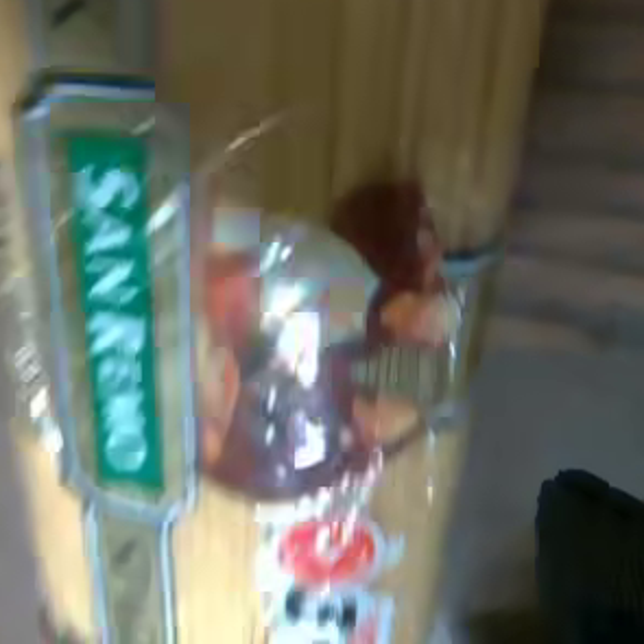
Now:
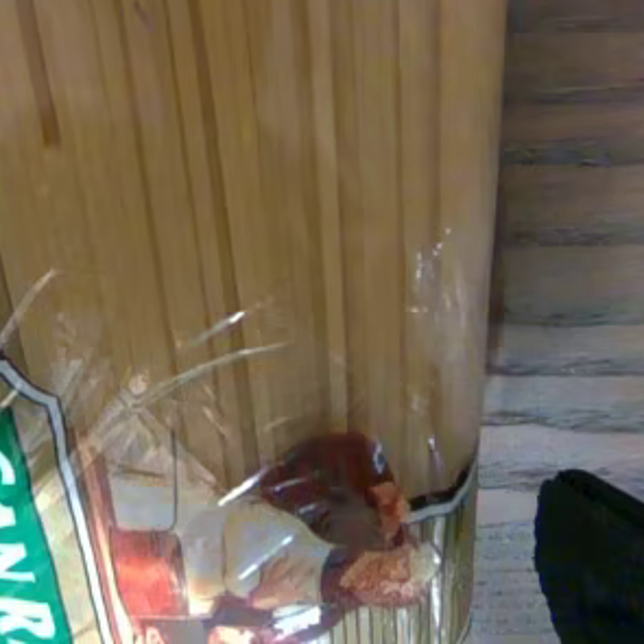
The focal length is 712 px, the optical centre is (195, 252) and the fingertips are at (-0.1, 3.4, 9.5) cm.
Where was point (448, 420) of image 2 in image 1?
[485, 189]
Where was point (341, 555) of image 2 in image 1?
[385, 290]
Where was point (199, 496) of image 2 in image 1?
[282, 217]
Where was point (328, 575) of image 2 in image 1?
[373, 311]
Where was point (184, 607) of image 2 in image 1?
[256, 324]
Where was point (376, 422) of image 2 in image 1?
[427, 179]
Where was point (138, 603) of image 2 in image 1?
[220, 320]
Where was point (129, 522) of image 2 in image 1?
[219, 241]
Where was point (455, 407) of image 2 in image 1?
[491, 180]
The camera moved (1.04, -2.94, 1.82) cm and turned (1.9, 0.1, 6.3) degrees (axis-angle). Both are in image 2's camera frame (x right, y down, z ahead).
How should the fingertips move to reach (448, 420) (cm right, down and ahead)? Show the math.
In image 1: (485, 189)
Lens distortion: small
With the camera's turn undone = (485, 189) rotated by (-1.9, -0.1, -6.3) degrees = (475, 182)
Parallax in y = 182 - 420 = -238 px
Pixels from centre = 182 - 252 = -70 px
Depth = (focal length * move down - pixels from centre * move ahead) / parallax = (712 * (-2.94) - (-70) * 1.82) / (-238) = (-2093.28 - (-127.4)) / (-238) = -1965.88 / (-238) = 8.3 cm
Right of the camera = (x - centre x) * depth / focal length = (448 - 195) * 8.3 / 712 = 2.9 cm
Down from the camera = (y - centre y) * depth / focal length = (420 - 252) * 8.3 / 712 = 2.0 cm
Offset = (right, down, depth) - fingertips = (2.9, 2.0, 8.3) - (-0.1, 3.4, 9.5) = (3.0, -1.4, -1.2) cm
Between the fingers? no
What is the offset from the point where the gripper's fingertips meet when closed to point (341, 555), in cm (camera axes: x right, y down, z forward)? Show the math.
In image 1: (385, 290)
Lens distortion: small
With the camera's turn undone = (385, 290) rotated by (-1.9, -0.1, -6.3) degrees = (388, 293)
Parallax in y = 293 - 555 = -262 px
Pixels from centre = 293 - 252 = 41 px
Depth = (focal length * move down - pixels from centre * move ahead) / parallax = (712 * (-2.94) - 41 * 1.82) / (-262) = (-2093.28 - 74.62) / (-262) = -2167.9 / (-262) = 8.3 cm
Right of the camera = (x - centre x) * depth / focal length = (341 - 195) * 8.3 / 712 = 1.7 cm
Down from the camera = (y - centre y) * depth / focal length = (555 - 252) * 8.3 / 712 = 3.5 cm
Offset = (right, down, depth) - fingertips = (1.7, 3.5, 8.3) - (-0.1, 3.4, 9.5) = (1.8, 0.1, -1.2) cm
Between the fingers? yes
